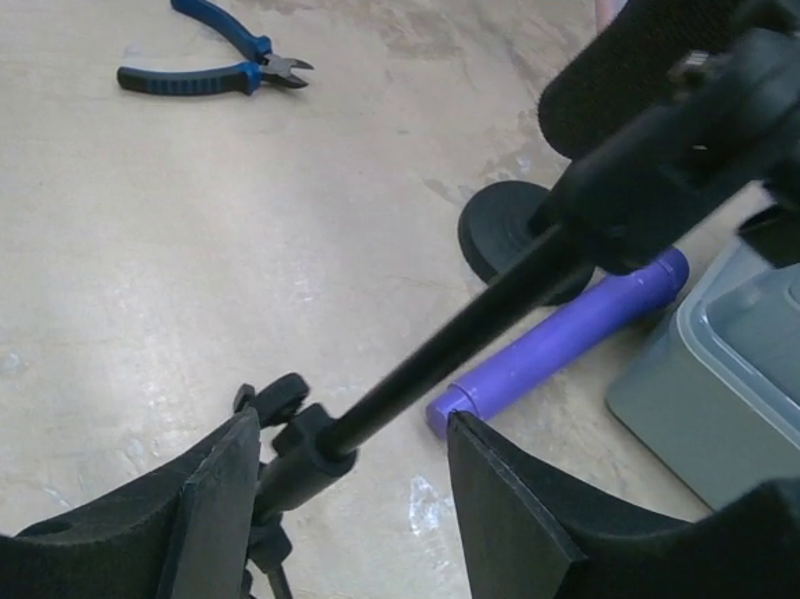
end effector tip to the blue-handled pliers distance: 0.412 metres.
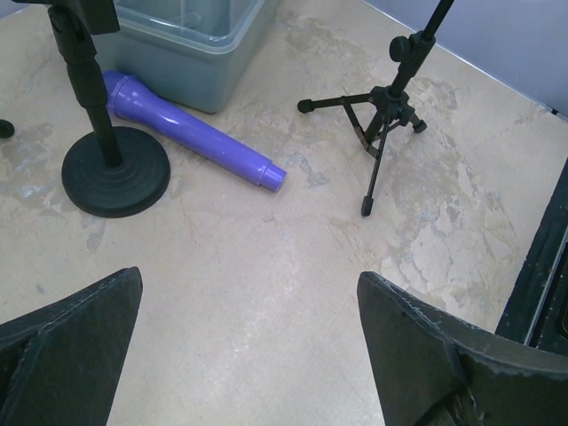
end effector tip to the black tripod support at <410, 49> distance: 0.290 metres.
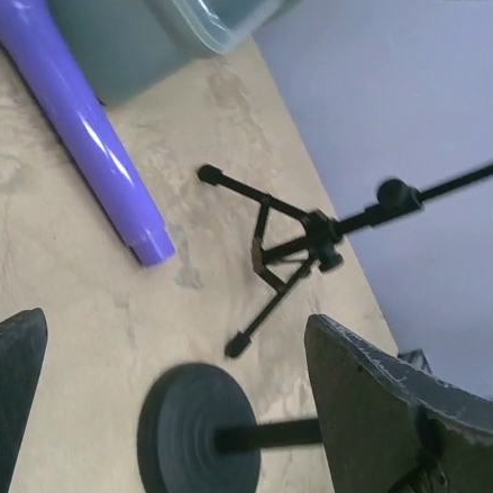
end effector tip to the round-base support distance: 0.198 metres.
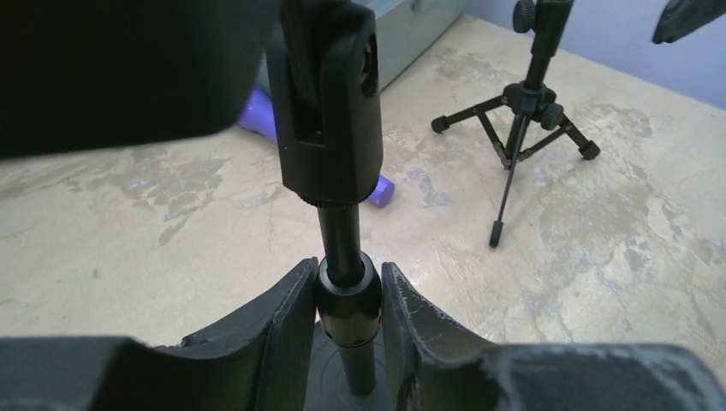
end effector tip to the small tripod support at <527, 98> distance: 0.229 metres.
